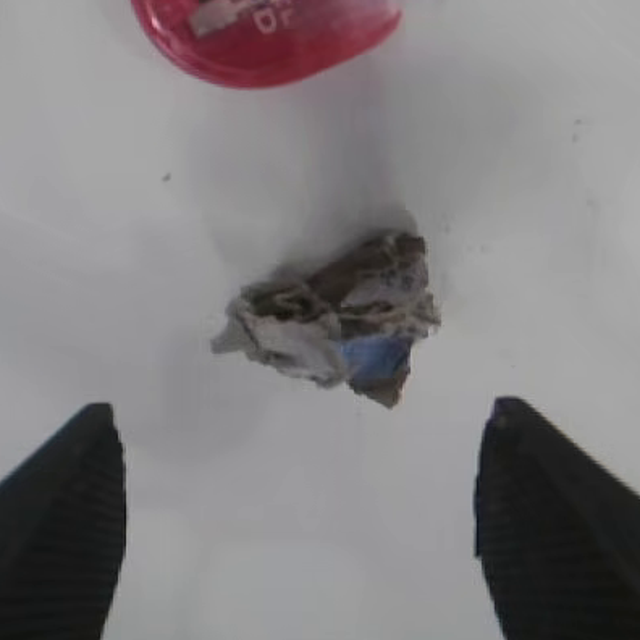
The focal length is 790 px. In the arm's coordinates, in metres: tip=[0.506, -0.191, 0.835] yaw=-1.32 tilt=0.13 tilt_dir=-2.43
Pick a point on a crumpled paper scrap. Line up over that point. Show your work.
Crumpled paper scrap: at (332, 324)
Where the gripper would land: (286, 318)
Gap right in the image ≈ 0.007 m
Gap up in the image ≈ 0.004 m
Image right, in the arm's axes = (cos(yaw), sin(yaw)) = (cos(-1.32), sin(-1.32)) = (0.248, -0.969)
Image up, in the arm's axes = (-sin(yaw), cos(yaw)) = (0.969, 0.248)
Move = gap right · image right + gap up · image up = 0.007 · (0.248, -0.969) + 0.004 · (0.969, 0.248) = (0.006, -0.006) m
Goal = tip + move = (0.506, -0.191) + (0.006, -0.006) = (0.512, -0.197) m
Length of the move = √(0.006² + (-0.006)²) = 0.008 m
Lined up before moving (within 0.02 m)? 0.008 < 0.02, so yes
